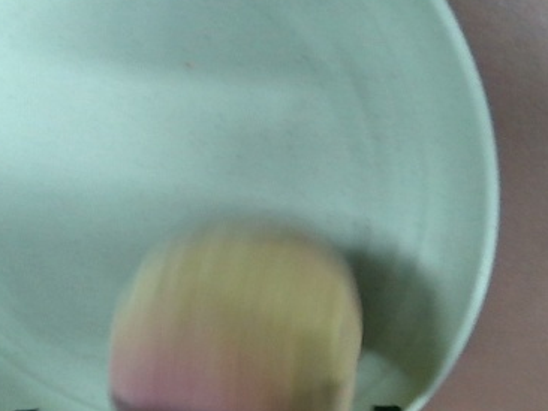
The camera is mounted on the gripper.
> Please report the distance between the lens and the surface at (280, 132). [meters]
0.179 m or so.
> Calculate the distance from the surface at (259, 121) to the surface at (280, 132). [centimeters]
0.7 cm
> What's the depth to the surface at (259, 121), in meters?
The camera is 0.179 m from the surface at (259, 121).
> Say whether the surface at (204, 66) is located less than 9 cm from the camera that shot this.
No
